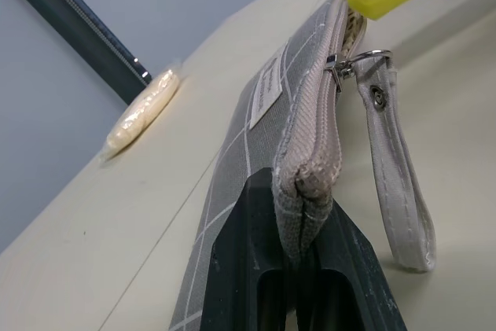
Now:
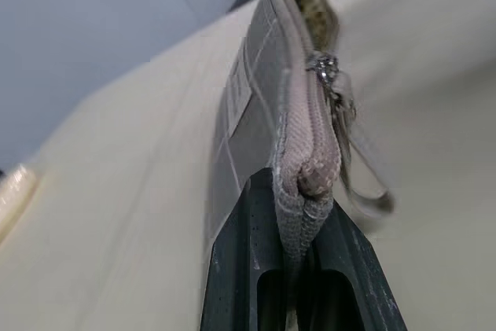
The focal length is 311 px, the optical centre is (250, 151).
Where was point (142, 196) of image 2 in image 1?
hidden
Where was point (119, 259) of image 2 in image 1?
hidden
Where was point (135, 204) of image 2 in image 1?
hidden
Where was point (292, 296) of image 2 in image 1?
on the gripper
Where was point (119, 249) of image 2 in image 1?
hidden
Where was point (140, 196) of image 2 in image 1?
hidden
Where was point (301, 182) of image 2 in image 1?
on the gripper
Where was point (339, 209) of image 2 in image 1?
on the gripper
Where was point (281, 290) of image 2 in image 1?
on the gripper
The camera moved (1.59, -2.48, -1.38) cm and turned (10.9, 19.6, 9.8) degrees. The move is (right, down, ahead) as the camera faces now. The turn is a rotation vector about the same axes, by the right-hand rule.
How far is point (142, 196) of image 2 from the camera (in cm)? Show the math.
In image 1: hidden, so can't triangulate
Estimated depth ≈ 28.6 cm
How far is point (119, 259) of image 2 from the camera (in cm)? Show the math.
In image 1: hidden, so can't triangulate
Estimated depth ≈ 23.2 cm
